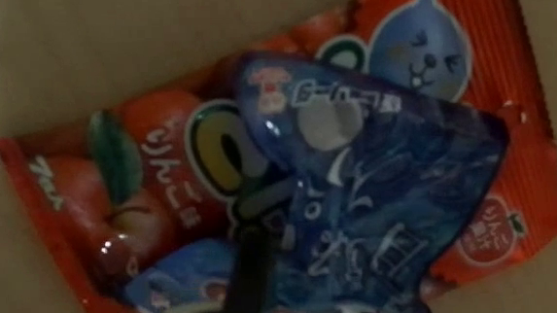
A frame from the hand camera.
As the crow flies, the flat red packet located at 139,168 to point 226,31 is 0.044 m.
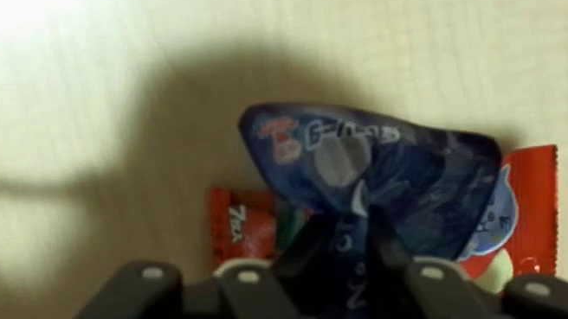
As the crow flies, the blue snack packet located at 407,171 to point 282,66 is 0.102 m.
